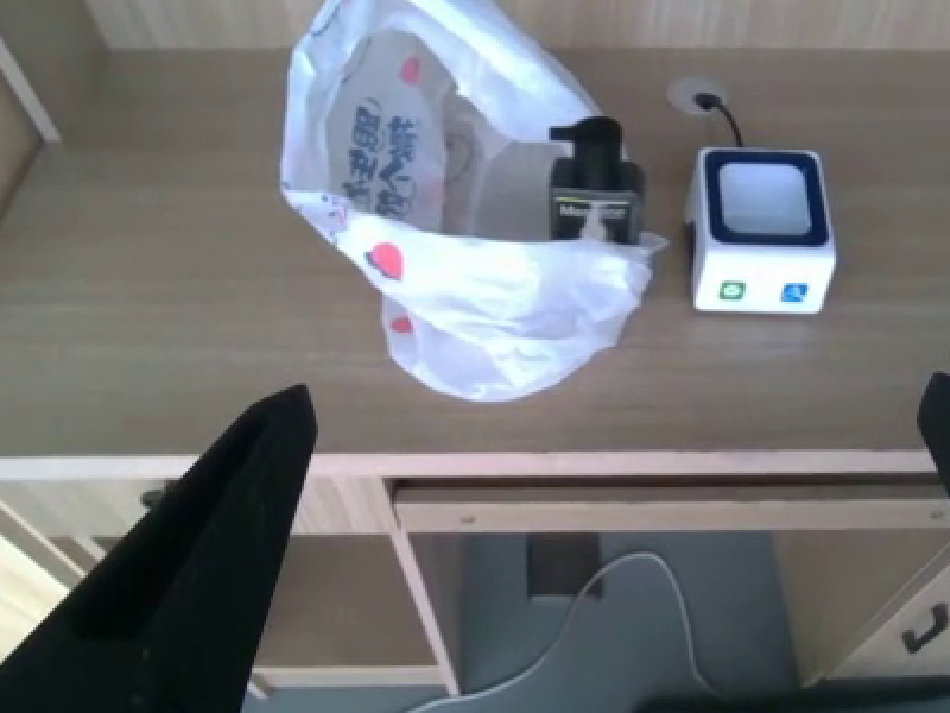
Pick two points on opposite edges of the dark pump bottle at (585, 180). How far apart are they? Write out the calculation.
Real size ≈ 6.0 cm
Endpoints: (552, 180), (642, 180)
Size in pixels = 642 − 552 = 90 px
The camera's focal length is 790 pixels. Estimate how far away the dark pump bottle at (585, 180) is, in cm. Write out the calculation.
Distance = focal length × real size / size in pixels = 790 × 6.0 / 90 = 52.7 cm
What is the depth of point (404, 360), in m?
0.527
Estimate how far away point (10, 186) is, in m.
0.665
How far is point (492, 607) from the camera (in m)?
1.215
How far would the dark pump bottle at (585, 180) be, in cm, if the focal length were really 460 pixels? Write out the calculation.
Distance = focal length × real size / size in pixels = 460 × 6.0 / 90 = 30.7 cm
